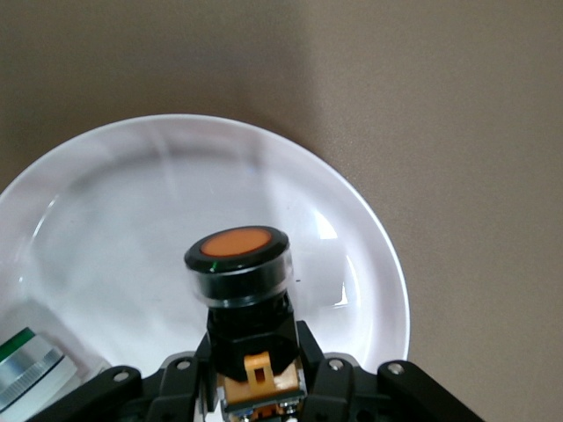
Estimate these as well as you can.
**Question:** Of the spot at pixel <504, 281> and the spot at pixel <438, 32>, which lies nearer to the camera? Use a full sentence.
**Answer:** Between the spot at pixel <504, 281> and the spot at pixel <438, 32>, the one that comes first in depth is the spot at pixel <438, 32>.

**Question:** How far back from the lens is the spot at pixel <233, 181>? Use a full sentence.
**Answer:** From where the picture was taken, the spot at pixel <233, 181> is about 146 millimeters away.

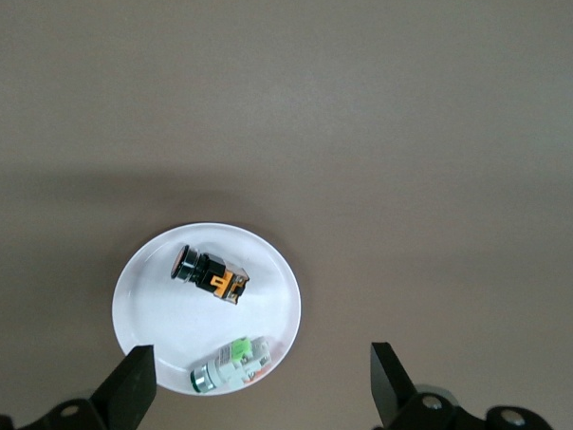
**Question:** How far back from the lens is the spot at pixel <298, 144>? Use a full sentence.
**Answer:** From where the picture was taken, the spot at pixel <298, 144> is about 358 millimeters away.

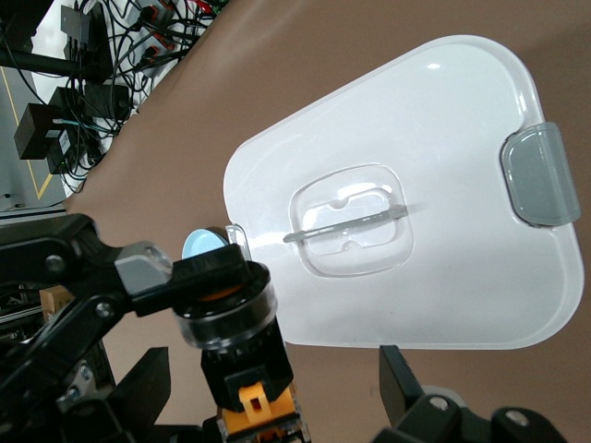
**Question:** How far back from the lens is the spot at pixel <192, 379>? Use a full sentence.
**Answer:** From where the picture was taken, the spot at pixel <192, 379> is about 861 millimeters away.

